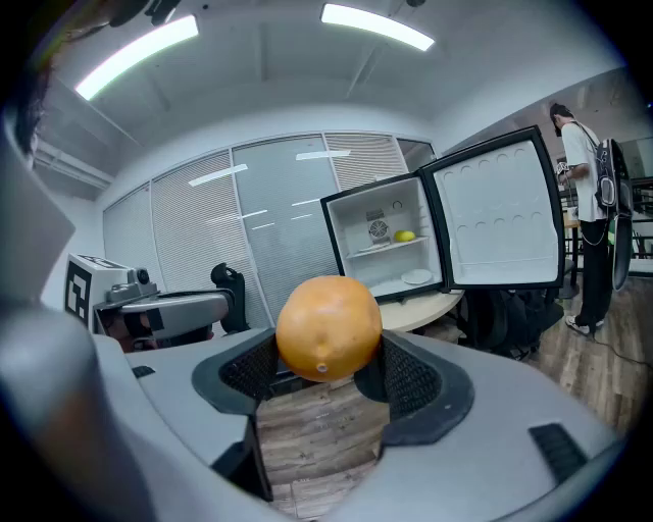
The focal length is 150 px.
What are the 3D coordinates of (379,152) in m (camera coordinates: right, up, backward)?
(0.723, 1.489, -1.864)

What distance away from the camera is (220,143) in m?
1.35

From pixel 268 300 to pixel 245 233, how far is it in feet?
2.35

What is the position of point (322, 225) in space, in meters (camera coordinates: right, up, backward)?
(-0.051, 0.347, -1.633)

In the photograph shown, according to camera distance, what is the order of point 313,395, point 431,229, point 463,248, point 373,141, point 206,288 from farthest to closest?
1. point 373,141
2. point 206,288
3. point 313,395
4. point 431,229
5. point 463,248

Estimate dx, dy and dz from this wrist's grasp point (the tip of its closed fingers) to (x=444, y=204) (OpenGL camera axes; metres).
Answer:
(0.396, 0.232, -0.321)

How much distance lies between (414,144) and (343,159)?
4.991 ft

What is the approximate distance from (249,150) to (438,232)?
1.99 m

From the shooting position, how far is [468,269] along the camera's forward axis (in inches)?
15.81

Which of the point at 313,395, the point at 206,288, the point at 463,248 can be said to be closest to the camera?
the point at 463,248

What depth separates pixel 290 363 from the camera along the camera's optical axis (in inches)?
2.89

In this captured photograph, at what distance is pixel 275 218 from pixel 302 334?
160.1cm

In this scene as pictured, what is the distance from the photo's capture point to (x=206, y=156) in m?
1.32

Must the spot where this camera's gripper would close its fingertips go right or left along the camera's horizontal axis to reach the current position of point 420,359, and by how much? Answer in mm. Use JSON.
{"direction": "right", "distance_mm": 43}

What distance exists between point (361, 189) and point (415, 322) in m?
0.50

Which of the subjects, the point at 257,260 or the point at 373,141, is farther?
the point at 373,141

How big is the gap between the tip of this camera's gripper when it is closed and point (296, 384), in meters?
1.40

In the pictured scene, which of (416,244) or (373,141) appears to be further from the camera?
(373,141)

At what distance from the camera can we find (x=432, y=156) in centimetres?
216.9

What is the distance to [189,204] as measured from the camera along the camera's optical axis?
1.29 m

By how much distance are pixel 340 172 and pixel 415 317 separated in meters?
1.78

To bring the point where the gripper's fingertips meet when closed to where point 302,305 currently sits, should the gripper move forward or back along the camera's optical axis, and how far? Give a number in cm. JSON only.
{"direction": "back", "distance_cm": 2.5}

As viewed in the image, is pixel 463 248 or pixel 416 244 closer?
pixel 463 248

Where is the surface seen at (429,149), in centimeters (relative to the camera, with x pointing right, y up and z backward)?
(183.3, 197.0, -214.8)

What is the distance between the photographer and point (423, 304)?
1.657 feet

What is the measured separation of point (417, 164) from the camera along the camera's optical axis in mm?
2179

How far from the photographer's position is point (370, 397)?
30.53 inches
